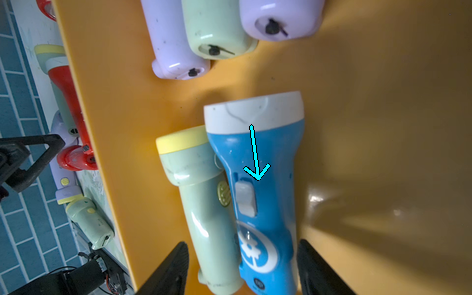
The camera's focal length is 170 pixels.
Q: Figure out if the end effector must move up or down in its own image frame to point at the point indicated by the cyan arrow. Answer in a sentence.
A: Nudge it up.
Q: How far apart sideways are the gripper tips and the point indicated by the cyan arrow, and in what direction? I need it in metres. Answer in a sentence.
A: That's 0.009 meters to the right.
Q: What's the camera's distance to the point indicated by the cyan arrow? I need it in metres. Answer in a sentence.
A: It's about 0.077 meters away.
